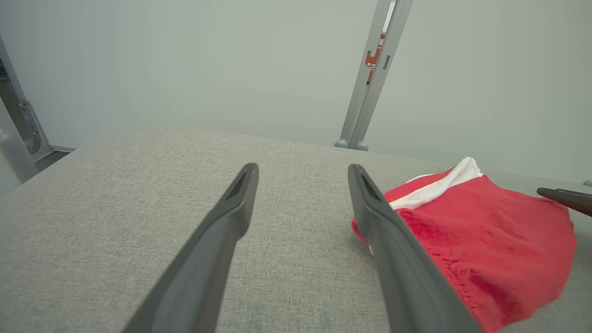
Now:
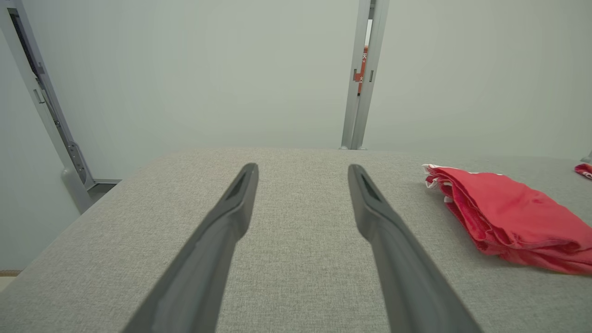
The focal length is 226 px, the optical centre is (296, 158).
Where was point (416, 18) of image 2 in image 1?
[449, 0]
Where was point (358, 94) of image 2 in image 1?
[367, 83]
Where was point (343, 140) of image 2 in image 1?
[343, 133]
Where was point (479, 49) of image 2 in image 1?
[511, 49]
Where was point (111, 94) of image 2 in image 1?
[70, 45]
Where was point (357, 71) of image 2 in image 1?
[371, 54]
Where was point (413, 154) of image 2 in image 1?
[430, 166]
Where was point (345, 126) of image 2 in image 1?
[347, 117]
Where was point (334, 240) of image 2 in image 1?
[334, 305]
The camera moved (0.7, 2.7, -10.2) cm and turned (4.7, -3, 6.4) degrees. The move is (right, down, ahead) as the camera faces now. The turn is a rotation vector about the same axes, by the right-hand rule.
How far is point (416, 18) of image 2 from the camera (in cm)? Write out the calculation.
Same point in image 1: (449, 0)
Lens distortion: too large to triangulate
Estimated depth ≈ 62.9 cm
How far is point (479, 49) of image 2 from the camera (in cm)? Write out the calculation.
Same point in image 1: (511, 49)
Lens distortion: too large to triangulate
Estimated depth ≈ 66.3 cm
